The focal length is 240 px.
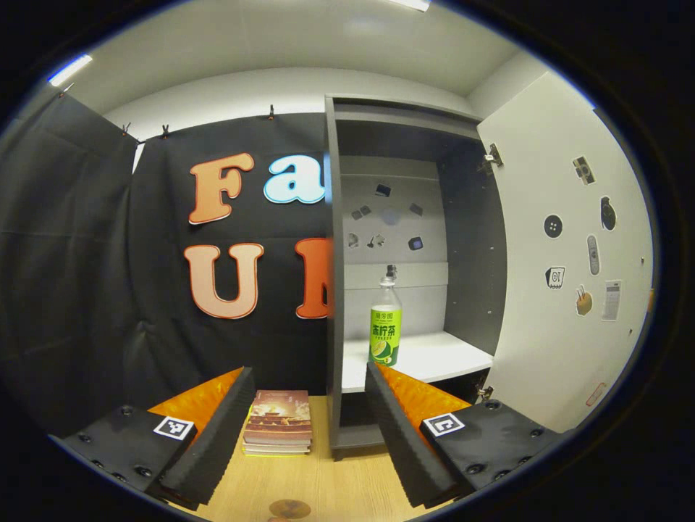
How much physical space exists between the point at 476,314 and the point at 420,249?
273 millimetres

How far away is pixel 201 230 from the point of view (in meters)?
0.732

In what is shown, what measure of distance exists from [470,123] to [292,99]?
0.980 m

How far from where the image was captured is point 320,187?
2.708ft

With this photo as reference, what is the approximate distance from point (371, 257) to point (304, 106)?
0.983 m

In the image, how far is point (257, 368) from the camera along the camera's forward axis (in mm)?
732

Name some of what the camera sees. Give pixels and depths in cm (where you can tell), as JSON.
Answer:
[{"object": "wooden table", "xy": [337, 486]}, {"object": "bottle", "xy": [385, 326], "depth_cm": 42.3}, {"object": "white shelf", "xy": [431, 359], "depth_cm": 46.1}, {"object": "coaster", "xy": [289, 508]}, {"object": "cabinet", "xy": [335, 290], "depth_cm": 34.6}]

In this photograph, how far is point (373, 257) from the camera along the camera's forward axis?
661 mm

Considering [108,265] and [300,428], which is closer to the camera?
[300,428]

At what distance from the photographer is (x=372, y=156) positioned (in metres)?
0.673

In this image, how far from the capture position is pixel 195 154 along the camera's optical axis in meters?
0.754

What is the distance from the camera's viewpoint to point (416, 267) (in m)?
0.659

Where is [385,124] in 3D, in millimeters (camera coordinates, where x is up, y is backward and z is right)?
(326, -409, 95)

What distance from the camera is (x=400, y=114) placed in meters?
0.402

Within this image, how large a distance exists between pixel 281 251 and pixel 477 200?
0.637 metres

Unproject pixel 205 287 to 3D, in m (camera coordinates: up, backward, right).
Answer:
(-0.109, -0.716, -0.507)

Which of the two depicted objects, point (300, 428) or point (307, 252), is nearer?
point (300, 428)

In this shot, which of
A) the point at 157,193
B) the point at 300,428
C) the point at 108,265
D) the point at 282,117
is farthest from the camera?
the point at 282,117
